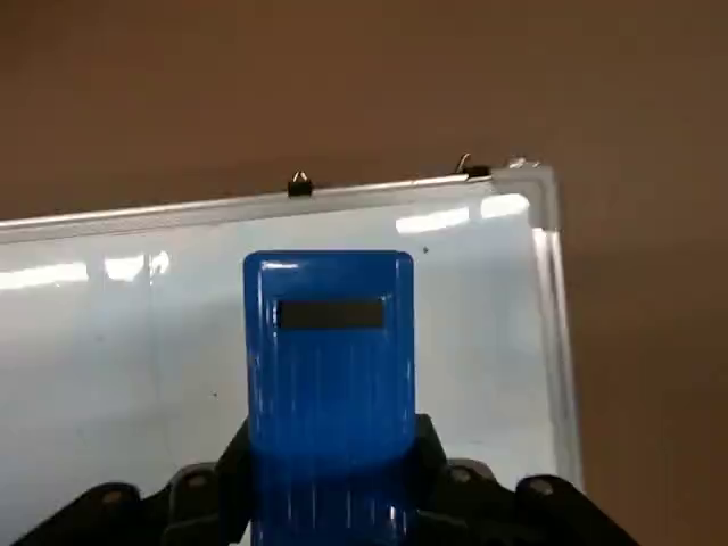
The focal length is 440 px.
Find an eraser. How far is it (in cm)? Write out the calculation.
Pixel: (331, 354)
Endpoints: (247, 400), (415, 396)
Span in the image = √((415 - 247)² + (400 - 396)²) = 168 px
Physical span ≈ 4.8 cm
Depth = focal length × physical span / span in the image = 440 × 4.8 / 168 = 12.6 cm
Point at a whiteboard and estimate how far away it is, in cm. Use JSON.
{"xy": [115, 342], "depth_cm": 29.1}
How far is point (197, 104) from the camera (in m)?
0.299
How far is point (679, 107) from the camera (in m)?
0.324
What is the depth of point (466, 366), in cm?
30.9
